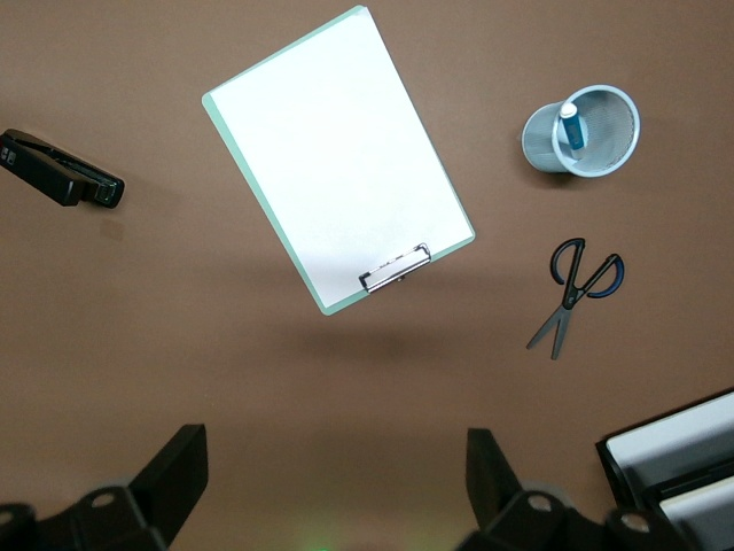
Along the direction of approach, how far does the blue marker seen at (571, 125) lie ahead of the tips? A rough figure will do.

31 cm along the approach axis.

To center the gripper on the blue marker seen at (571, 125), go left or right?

Right, as far as I can tell.

